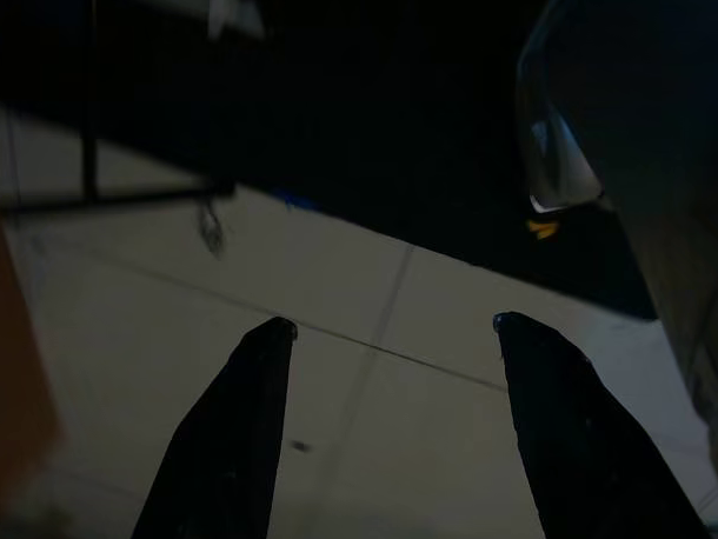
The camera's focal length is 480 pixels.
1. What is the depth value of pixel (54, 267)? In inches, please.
The camera is 31.6 inches from pixel (54, 267).
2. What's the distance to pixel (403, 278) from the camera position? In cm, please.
It's 72.9 centimeters away.
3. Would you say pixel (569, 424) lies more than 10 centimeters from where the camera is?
no
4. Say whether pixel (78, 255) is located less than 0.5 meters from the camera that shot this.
no
